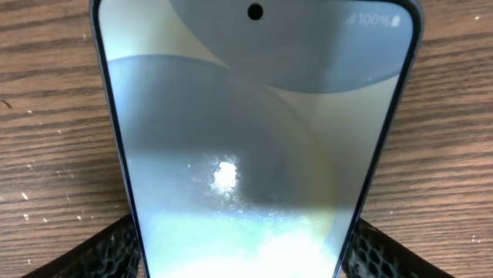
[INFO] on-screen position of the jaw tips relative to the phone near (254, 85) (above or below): Below.
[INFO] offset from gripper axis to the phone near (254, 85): Right: 0.3cm and up: 5.7cm.
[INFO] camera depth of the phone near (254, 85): 6.1cm.
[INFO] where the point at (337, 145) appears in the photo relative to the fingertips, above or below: Above.
